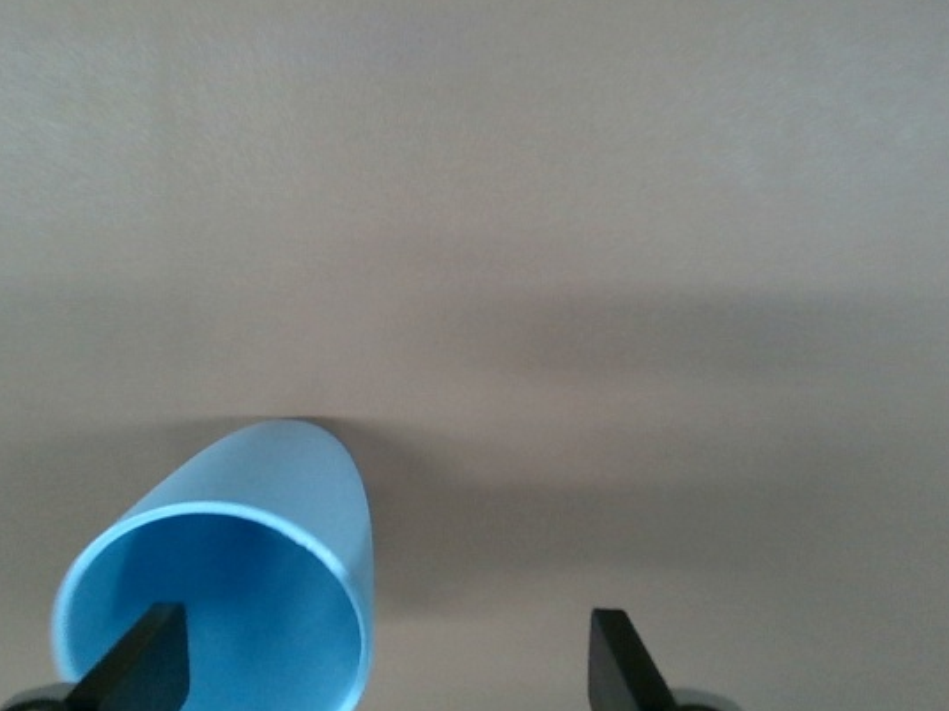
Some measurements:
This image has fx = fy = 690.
Input: How should the TCP move vertically in its camera image, up or down, to point straight at the cup? Reply in plain English.
Output: In the camera picture, the vertical way to aim at the cup is down.
Input: left or right for the cup
Reply in plain English.
Output: In this image, the cup sits on the gripper's left.
